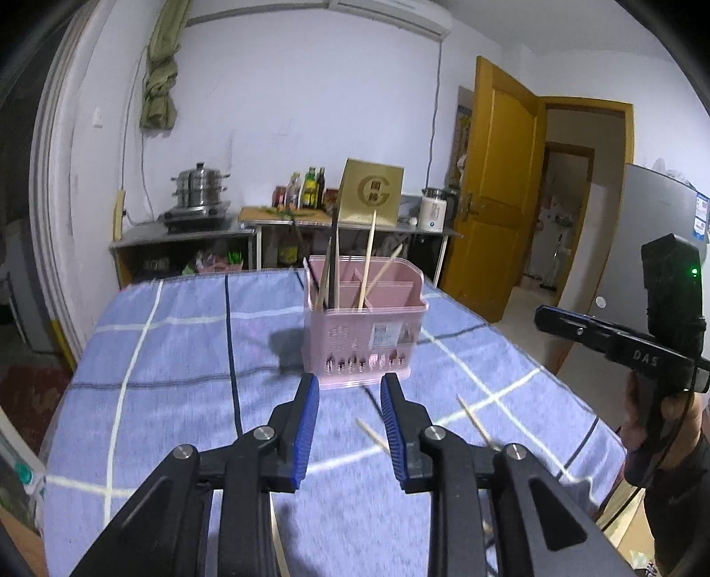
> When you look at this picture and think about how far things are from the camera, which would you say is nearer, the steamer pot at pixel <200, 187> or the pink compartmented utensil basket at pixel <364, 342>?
pink compartmented utensil basket
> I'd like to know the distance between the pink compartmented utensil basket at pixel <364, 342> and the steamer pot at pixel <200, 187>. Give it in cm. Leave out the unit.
120.0
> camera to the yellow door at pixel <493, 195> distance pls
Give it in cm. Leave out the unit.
149.8
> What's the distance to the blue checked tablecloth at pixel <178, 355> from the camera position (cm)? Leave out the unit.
33.7
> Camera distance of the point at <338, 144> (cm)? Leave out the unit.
143.6
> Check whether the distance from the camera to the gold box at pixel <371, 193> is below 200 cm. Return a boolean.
true
